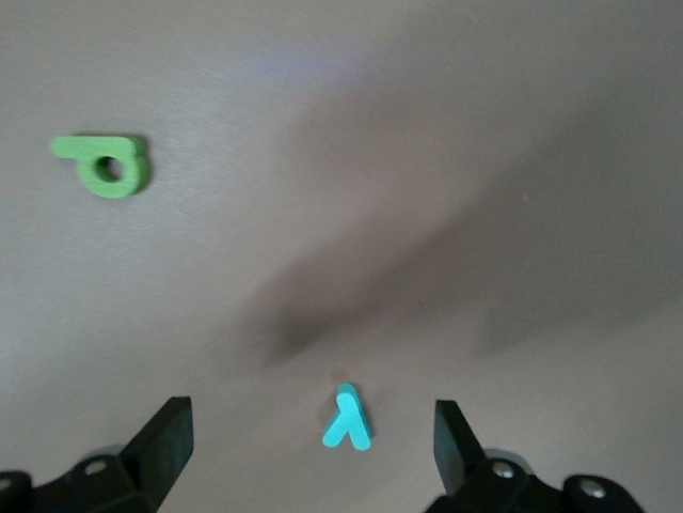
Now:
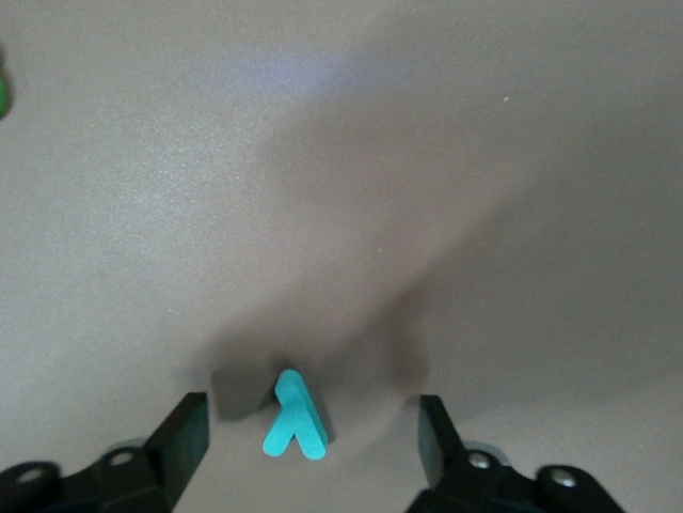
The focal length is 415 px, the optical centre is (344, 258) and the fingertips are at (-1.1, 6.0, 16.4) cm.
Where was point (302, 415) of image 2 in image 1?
[355, 417]
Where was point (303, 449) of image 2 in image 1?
[353, 442]
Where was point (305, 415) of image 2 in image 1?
[357, 417]
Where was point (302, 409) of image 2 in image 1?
[355, 413]
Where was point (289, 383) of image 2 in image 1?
[347, 395]
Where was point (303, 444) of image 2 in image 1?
[354, 438]
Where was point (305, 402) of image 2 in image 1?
[358, 407]
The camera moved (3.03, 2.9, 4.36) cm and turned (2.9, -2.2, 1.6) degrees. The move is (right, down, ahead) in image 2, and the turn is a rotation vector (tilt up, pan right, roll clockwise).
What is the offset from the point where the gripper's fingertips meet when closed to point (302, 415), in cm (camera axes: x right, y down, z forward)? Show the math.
Same point in image 1: (355, 417)
Lens distortion: small
Corrected for the turn = (355, 417) rotated by (-2.9, 2.2, -1.6) degrees = (376, 441)
Disparity in x = 376 - 302 = 74 px
Pixels from centre = 376 - 344 = 32 px
Depth = (focal length * move right - pixels from centre * move ahead) / disparity = (415 * 3.03 - 32 * 4.36) / 74 = (1257.45 - 139.52) / 74 = 1117.93 / 74 = 15.1 cm
Right of the camera = (x - centre x) * depth / focal length = (302 - 344) * 15.1 / 415 = -1.5 cm
Down from the camera = (y - centre y) * depth / focal length = (415 - 258) * 15.1 / 415 = 5.7 cm
Offset = (right, down, depth) - fingertips = (-1.5, 5.7, 15.1) - (-1.1, 6.0, 16.4) = (-0.4, -0.3, -1.3) cm
Between the fingers? yes
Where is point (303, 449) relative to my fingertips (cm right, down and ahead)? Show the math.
Same point in image 1: (353, 442)
Lens distortion: small
Corrected for the turn = (353, 442) rotated by (-2.9, 2.2, -1.6) degrees = (375, 468)
Disparity in x = 375 - 303 = 72 px
Pixels from centre = 375 - 344 = 31 px
Depth = (focal length * move right - pixels from centre * move ahead) / disparity = (415 * 3.03 - 31 * 4.36) / 72 = (1257.45 - 135.16) / 72 = 1122.29 / 72 = 15.6 cm
Right of the camera = (x - centre x) * depth / focal length = (303 - 344) * 15.6 / 415 = -1.5 cm
Down from the camera = (y - centre y) * depth / focal length = (449 - 258) * 15.6 / 415 = 7.2 cm
Offset = (right, down, depth) - fingertips = (-1.5, 7.2, 15.6) - (-1.1, 6.0, 16.4) = (-0.4, 1.2, -0.8) cm
Between the fingers? maybe
